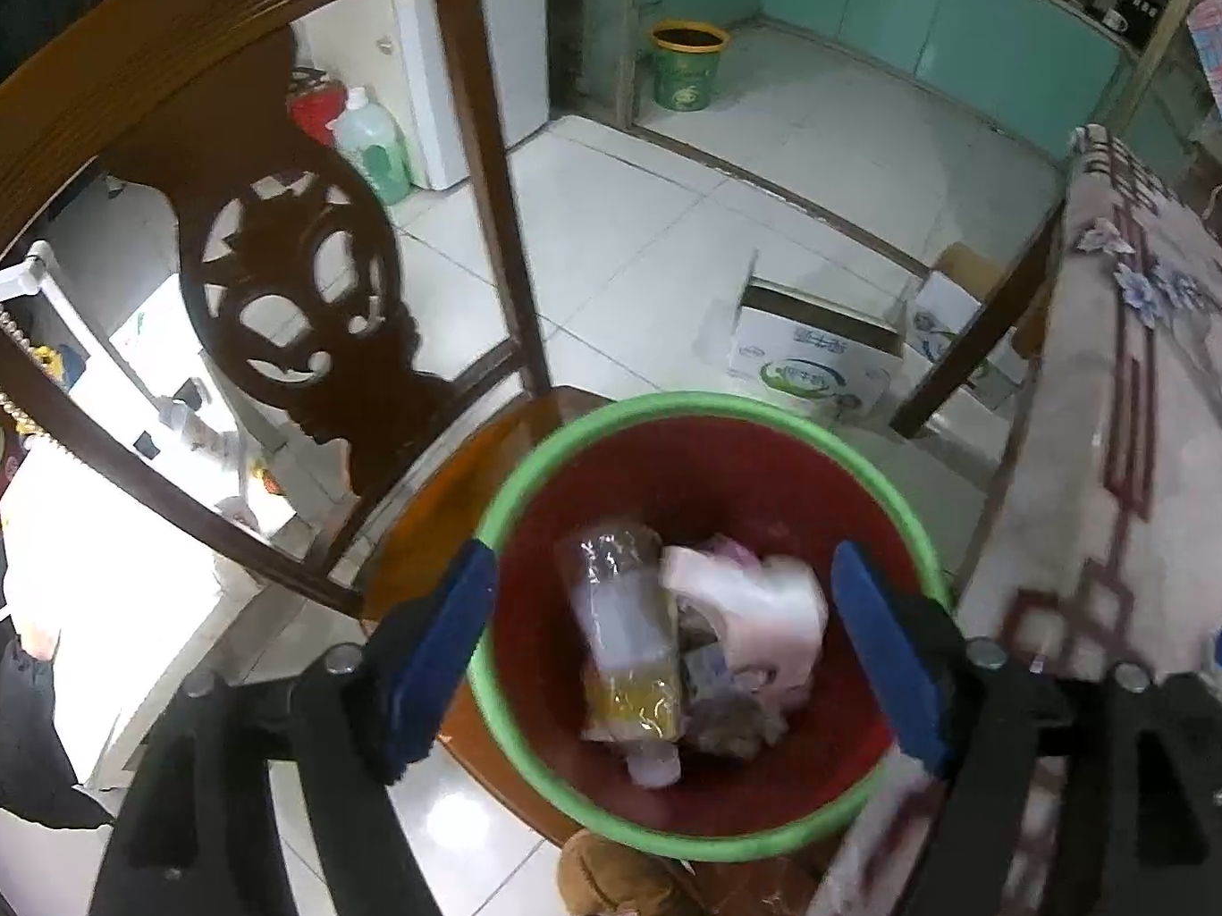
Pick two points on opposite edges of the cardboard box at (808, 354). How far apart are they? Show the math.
True span ≈ 32.3 cm
Edges: (733, 329), (890, 382)
Apparent span = √((890 - 733)² + (382 - 329)²) = 166 px
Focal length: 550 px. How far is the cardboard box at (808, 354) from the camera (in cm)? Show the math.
Depth = focal length × true span / apparent span = 550 × 32.3 / 166 = 107.0 cm
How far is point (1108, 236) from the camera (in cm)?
34.0
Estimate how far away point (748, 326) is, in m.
1.010
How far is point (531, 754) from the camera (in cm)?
20.3
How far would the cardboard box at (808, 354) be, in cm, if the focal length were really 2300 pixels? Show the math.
Depth = focal length × true span / apparent span = 2300 × 32.3 / 166 = 447.5 cm
